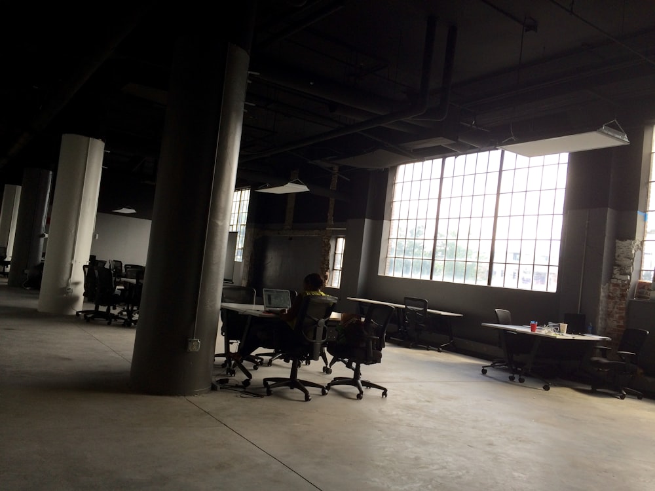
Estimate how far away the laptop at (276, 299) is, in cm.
613.7
